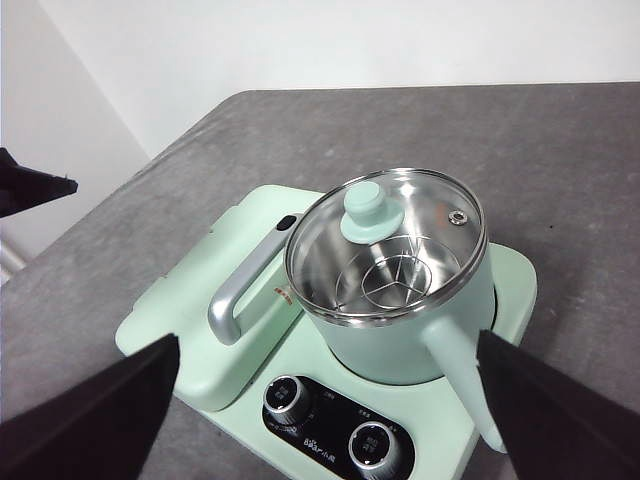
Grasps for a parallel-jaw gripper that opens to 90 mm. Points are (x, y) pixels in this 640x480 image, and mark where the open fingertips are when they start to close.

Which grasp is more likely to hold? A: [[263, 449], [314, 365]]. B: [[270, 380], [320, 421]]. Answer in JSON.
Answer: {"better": "B", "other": "blocked"}

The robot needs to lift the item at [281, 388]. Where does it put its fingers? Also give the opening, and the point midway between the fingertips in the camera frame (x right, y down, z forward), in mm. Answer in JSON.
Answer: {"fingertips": [[265, 378], [314, 437]], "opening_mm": 74, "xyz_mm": [-32, 135, 362]}

